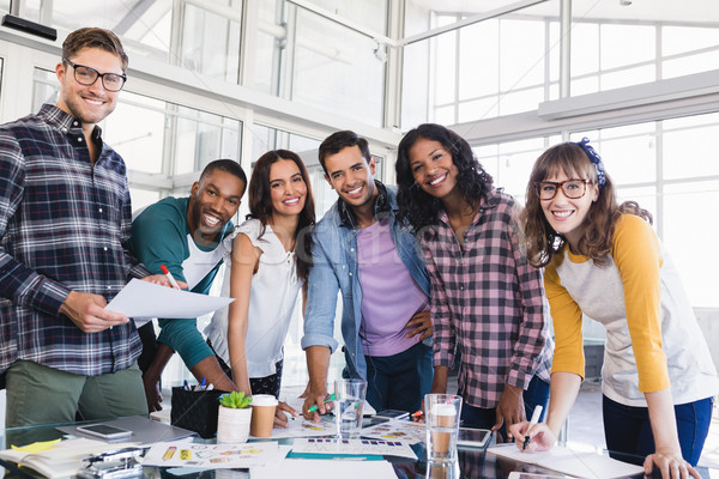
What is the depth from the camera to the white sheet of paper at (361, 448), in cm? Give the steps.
Edges: (292, 445), (412, 450)
True size across the view ~ 24.7 cm
Size in pixels = sqrt((412 - 292)**2 + (450 - 445)**2) = 120 px
Focal length ~ 580 px
Distance = focal length * true size / size in pixels = 580 * 24.7 / 120 = 119.4 cm
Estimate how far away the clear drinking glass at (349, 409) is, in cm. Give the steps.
Edges: (350, 379), (346, 440)
True size across the view ~ 13.4 cm
Size in pixels = sqrt((350 - 346)**2 + (440 - 379)**2) = 61 px
Distance = focal length * true size / size in pixels = 580 * 13.4 / 61 = 127.4 cm
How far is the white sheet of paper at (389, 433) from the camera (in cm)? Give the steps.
Edges: (362, 429), (425, 439)
True size across the view ~ 14.7 cm
Size in pixels = sqrt((425 - 362)**2 + (439 - 429)**2) = 64 px
Distance = focal length * true size / size in pixels = 580 * 14.7 / 64 = 133.2 cm
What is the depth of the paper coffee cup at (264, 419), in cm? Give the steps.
Edges: (264, 394), (263, 438)
True size across the view ~ 9.6 cm
Size in pixels = sqrt((264 - 263)**2 + (438 - 394)**2) = 44 px
Distance = focal length * true size / size in pixels = 580 * 9.6 / 44 = 126.5 cm
